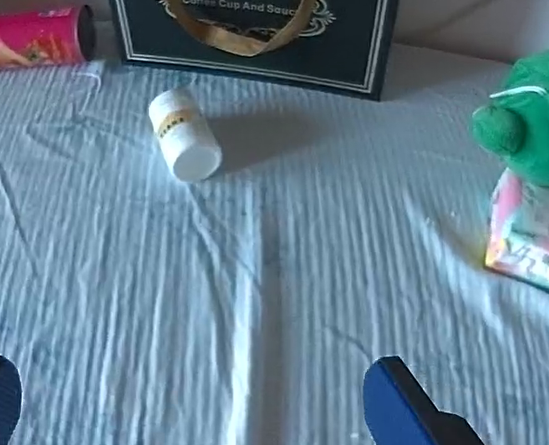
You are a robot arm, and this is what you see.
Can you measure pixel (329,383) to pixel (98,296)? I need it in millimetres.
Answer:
~183 mm
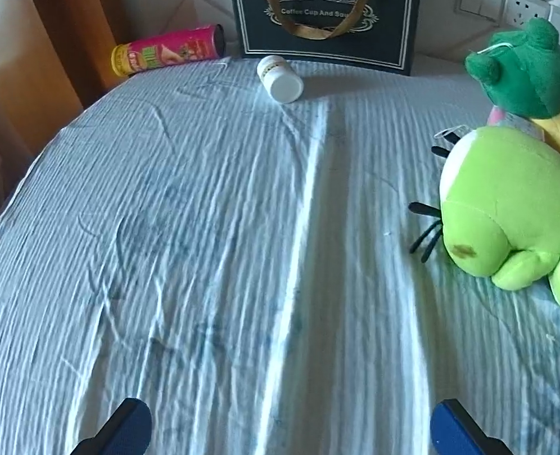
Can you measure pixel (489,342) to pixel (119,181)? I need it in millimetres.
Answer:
~418 mm
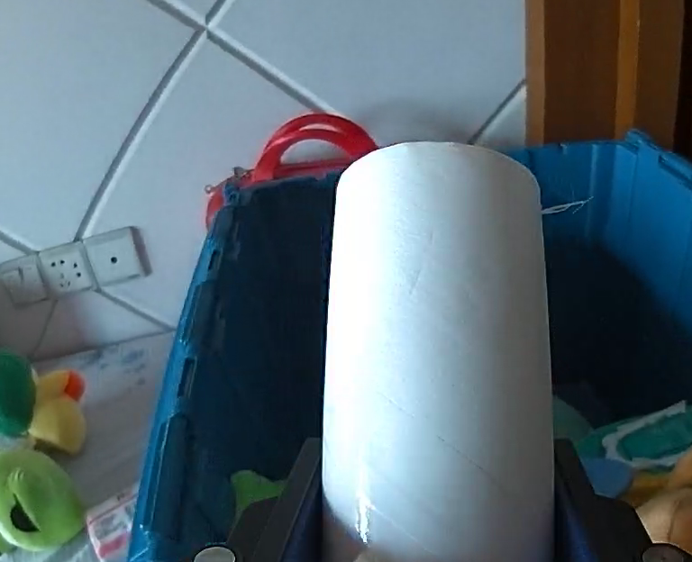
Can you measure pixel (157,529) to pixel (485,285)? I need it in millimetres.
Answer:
~156 mm
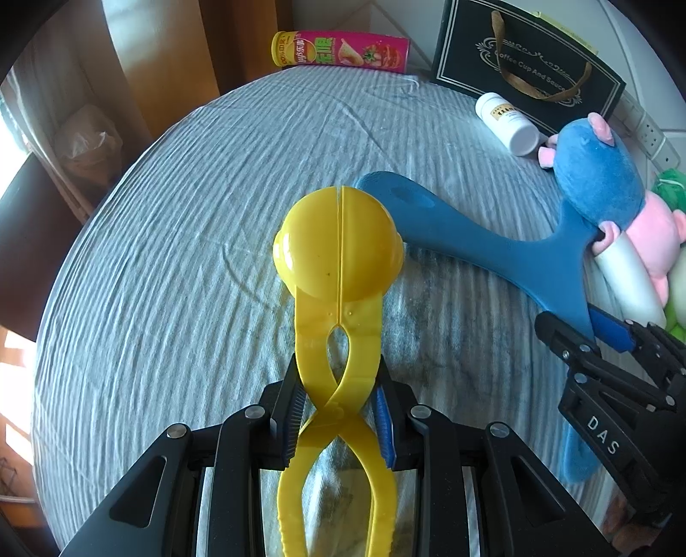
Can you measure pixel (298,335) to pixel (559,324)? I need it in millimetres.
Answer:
~143 mm
